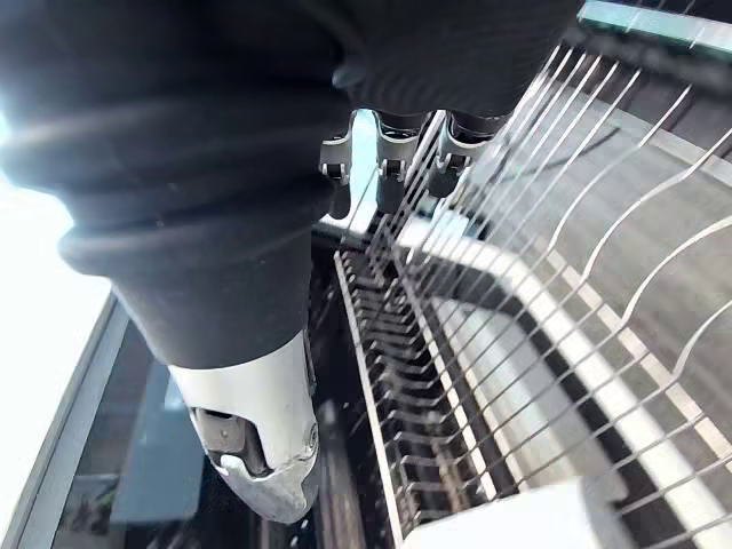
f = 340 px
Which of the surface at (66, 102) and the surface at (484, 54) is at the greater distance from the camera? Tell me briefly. The farther one is the surface at (484, 54).
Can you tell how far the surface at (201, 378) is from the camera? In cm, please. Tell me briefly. Roughly 6.7 centimeters.
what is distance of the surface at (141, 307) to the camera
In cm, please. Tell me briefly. 5.8 centimeters or so.
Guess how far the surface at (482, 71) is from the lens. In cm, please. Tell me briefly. 6.7 centimeters, roughly.
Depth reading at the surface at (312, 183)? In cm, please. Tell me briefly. Its depth is about 5.8 centimeters.
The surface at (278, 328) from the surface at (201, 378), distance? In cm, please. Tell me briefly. Roughly 1.8 centimeters.
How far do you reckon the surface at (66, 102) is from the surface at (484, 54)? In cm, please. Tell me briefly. They're about 6.4 centimeters apart.
